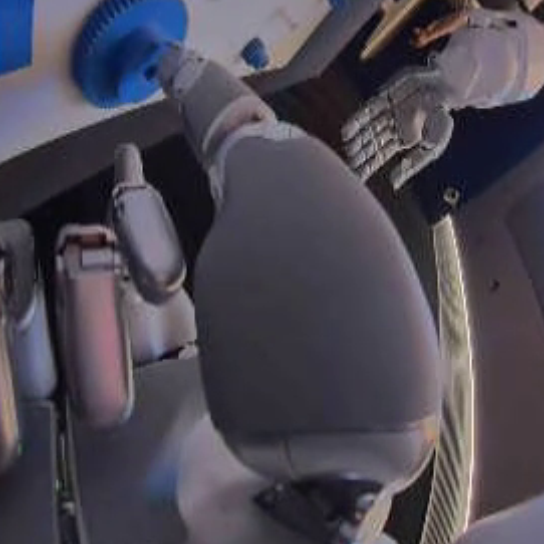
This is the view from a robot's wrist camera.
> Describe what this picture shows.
A close view of a grey robotic hand with its thumb reaching toward a blue toothed wheel on a pale surface, with another robotic hand at the upper right.
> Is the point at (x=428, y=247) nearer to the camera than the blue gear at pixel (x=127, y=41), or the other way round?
blue gear at pixel (x=127, y=41)
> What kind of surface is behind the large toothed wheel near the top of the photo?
The toothed wheel is against a pale, whitish surface.
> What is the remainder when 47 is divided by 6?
The remainder is 5, because 6 times 7 is 42 and 47 minus 42 is 5.
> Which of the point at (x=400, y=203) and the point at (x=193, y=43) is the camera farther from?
point at (x=400, y=203)
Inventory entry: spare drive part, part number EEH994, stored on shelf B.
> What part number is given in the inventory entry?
EEH994
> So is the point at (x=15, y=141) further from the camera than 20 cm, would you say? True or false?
false
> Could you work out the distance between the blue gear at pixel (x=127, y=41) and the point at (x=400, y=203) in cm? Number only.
236.6
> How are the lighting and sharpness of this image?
The image is rather dim and soft, with blurry detail and a bluish-purple tint in places.
